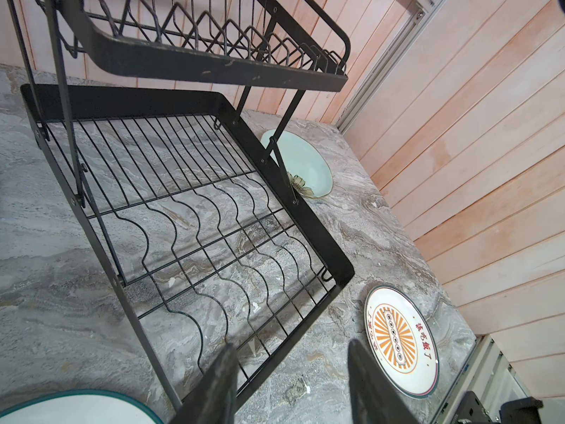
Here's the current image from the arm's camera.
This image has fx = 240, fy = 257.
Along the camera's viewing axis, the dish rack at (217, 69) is 0.167 metres out.
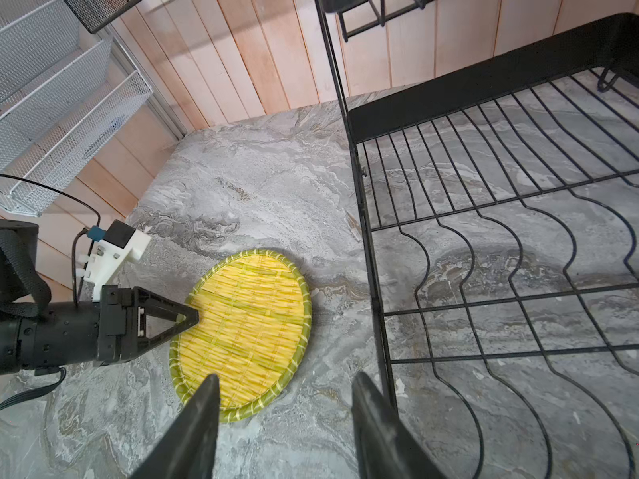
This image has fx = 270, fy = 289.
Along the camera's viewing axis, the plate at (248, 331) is 0.298 metres out.
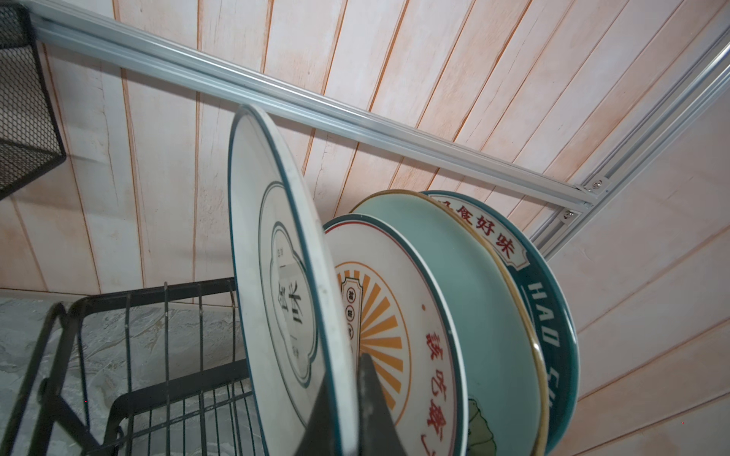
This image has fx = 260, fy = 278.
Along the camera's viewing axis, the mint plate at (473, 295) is 0.138 metres out.
